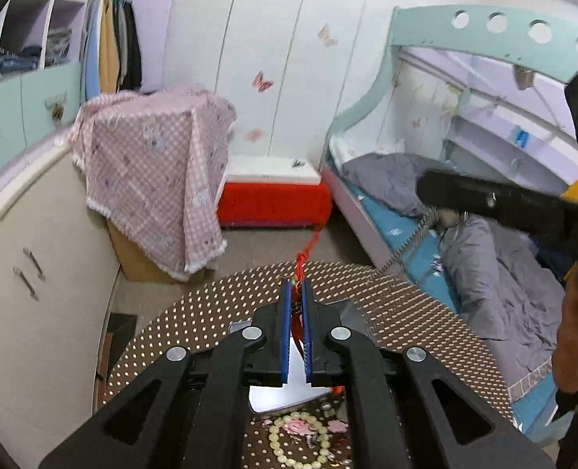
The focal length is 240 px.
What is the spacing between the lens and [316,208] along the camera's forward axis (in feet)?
4.865

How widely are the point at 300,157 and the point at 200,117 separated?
3.241 ft

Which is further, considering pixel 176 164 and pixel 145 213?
pixel 145 213

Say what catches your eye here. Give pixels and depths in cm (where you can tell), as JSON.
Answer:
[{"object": "round desk", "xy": [432, 321], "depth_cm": 32.0}, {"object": "pale bead bracelet", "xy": [298, 441]}, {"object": "bed", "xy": [491, 258], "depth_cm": 66.1}, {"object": "red cord", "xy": [300, 266]}, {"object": "white lid", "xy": [268, 170], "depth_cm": 137.8}, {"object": "pink checked cloth", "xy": [155, 171], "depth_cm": 72.6}]

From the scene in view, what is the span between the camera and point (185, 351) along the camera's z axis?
0.219 ft

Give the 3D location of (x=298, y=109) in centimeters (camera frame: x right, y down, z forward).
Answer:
(5.7, -78.9, 139.2)

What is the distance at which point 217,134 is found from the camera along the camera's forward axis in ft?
3.528

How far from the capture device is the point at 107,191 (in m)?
0.724

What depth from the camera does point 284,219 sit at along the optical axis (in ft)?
4.857

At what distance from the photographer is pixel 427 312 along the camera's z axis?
1.099 ft

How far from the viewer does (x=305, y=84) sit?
4.238 ft

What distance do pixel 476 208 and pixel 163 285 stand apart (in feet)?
4.142

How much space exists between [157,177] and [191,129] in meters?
0.208

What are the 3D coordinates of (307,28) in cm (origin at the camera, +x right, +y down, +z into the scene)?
(10.1, -121.2, 104.9)

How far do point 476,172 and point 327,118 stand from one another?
4.153 feet

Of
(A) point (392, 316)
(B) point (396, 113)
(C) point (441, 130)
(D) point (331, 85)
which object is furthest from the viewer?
(C) point (441, 130)

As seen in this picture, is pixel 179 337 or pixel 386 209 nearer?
pixel 179 337

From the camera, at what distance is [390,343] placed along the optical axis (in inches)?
11.26
